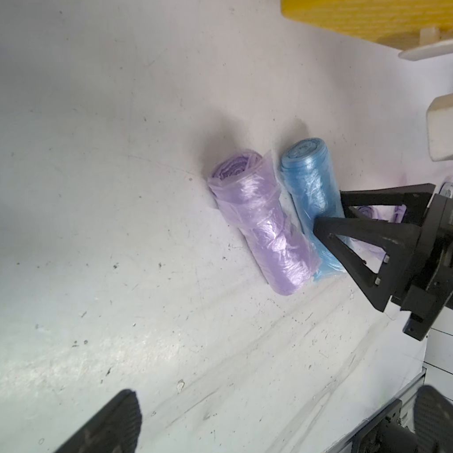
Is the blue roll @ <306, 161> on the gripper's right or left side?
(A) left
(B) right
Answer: B
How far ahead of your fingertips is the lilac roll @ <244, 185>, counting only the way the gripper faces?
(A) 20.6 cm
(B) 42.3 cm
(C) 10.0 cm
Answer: C
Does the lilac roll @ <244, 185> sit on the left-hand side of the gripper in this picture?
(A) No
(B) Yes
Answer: B
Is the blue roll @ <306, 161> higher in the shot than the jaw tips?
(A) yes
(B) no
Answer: A
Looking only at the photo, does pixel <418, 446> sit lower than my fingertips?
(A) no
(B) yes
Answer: B
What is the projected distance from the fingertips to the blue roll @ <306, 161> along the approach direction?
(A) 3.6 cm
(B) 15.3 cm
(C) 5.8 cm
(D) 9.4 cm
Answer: B
